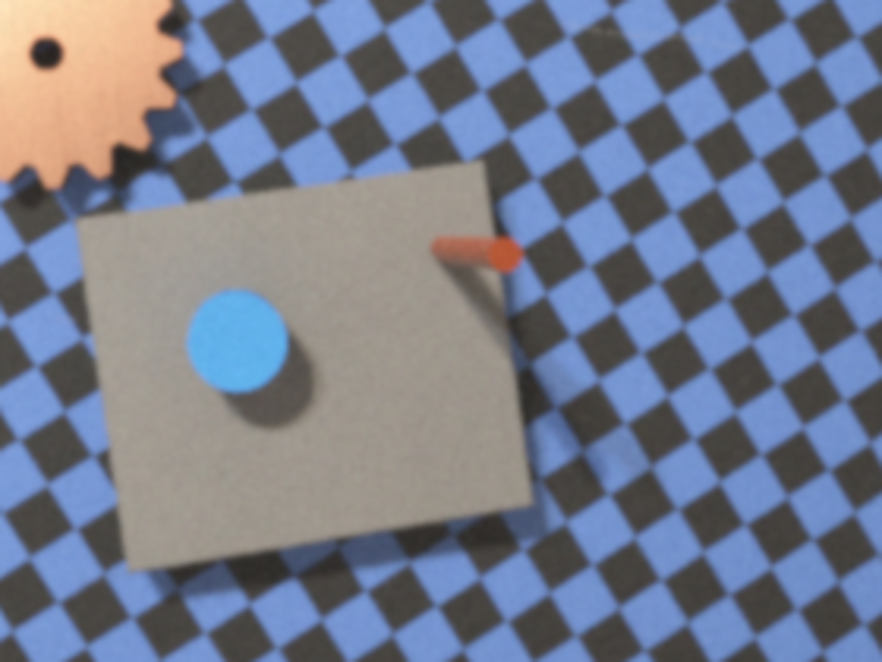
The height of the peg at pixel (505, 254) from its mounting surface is 5 cm.
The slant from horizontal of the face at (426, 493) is 0 deg.
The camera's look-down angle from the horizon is 79 deg.
